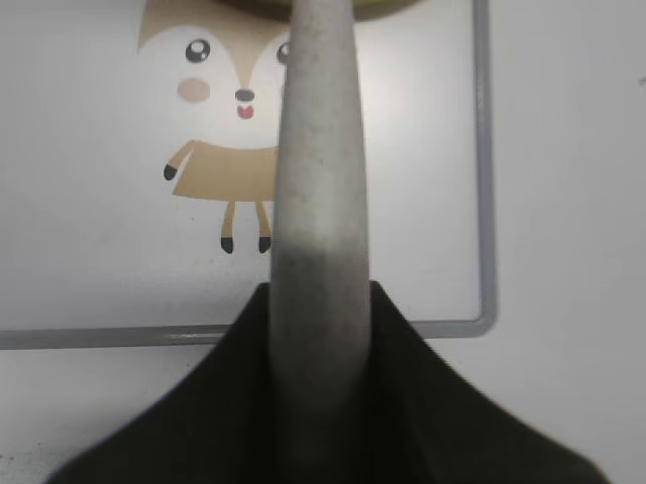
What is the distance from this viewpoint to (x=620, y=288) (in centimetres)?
22.2

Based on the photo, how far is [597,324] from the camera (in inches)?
8.69

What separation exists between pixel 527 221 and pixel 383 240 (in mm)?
66

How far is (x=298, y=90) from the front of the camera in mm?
91

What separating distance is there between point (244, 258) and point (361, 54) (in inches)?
4.00

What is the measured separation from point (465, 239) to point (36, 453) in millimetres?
204

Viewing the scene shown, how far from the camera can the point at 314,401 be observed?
0.283 feet

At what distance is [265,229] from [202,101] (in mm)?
61

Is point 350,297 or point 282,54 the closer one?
point 350,297

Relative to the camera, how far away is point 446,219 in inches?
8.46

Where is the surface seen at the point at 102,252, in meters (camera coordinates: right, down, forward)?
(-0.093, 0.012, 0.208)

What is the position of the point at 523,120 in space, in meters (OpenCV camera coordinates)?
(0.088, -0.046, 0.222)

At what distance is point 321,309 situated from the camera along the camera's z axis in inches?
3.38

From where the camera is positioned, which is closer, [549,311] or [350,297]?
[350,297]

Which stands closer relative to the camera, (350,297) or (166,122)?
(350,297)

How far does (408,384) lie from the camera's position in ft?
0.248

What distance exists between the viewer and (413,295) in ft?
0.699
